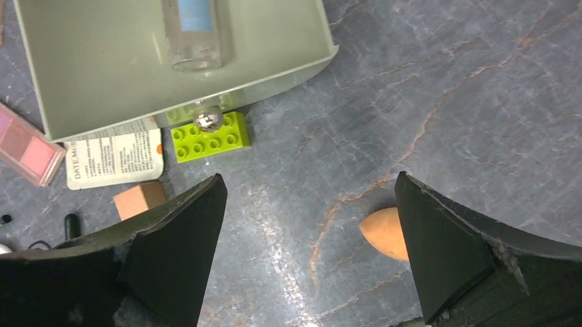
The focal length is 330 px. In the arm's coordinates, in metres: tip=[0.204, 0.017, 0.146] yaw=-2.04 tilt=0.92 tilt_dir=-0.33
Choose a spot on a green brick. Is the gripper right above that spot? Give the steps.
Green brick: pixel (197, 144)
Where the gripper would land: (341, 167)
Offset right in the picture ≈ -0.123 m
Offset up in the picture ≈ 0.019 m
Picture right, in the arm's axes = (cos(yaw), sin(yaw)) = (cos(-2.04), sin(-2.04)) = (-0.452, -0.892)
Picture up, in the arm's axes = (-sin(yaw), cos(yaw)) = (0.892, -0.452)
Move = offset right · picture right + offset up · picture up = -0.123 · (-0.452, -0.892) + 0.019 · (0.892, -0.452) = (0.073, 0.101) m
New position = tip + move = (0.204, 0.017) + (0.073, 0.101) = (0.277, 0.118) m
Distance to move = √(0.073² + 0.101²) = 0.125 m
Lined up (within 0.02 m)? 0.125 ≥ 0.02, so no
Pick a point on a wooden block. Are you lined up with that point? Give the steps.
Wooden block: pixel (143, 197)
Where the gripper would land: (341, 167)
Offset right in the picture ≈ -0.170 m
Offset up in the picture ≈ -0.027 m
Picture right, in the arm's axes = (cos(yaw), sin(yaw)) = (cos(-2.04), sin(-2.04)) = (-0.452, -0.892)
Picture up, in the arm's axes = (-sin(yaw), cos(yaw)) = (0.892, -0.452)
Move = offset right · picture right + offset up · picture up = -0.170 · (-0.452, -0.892) + (-0.027) · (0.892, -0.452) = (0.053, 0.164) m
New position = tip + move = (0.204, 0.017) + (0.053, 0.164) = (0.257, 0.181) m
Distance to move = √(0.053² + 0.164²) = 0.172 m
Lined up (within 0.02 m)? 0.172 ≥ 0.02, so no
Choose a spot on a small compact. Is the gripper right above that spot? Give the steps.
Small compact: pixel (33, 155)
Where the gripper would land: (341, 167)
Offset right in the picture ≈ -0.310 m
Offset up in the picture ≈ 0.009 m
Picture right, in the arm's axes = (cos(yaw), sin(yaw)) = (cos(-2.04), sin(-2.04)) = (-0.452, -0.892)
Picture up, in the arm's axes = (-sin(yaw), cos(yaw)) = (0.892, -0.452)
Move = offset right · picture right + offset up · picture up = -0.310 · (-0.452, -0.892) + 0.009 · (0.892, -0.452) = (0.148, 0.272) m
New position = tip + move = (0.204, 0.017) + (0.148, 0.272) = (0.352, 0.289) m
Distance to move = √(0.148² + 0.272²) = 0.310 m
Lined up (within 0.02 m)? 0.310 ≥ 0.02, so no
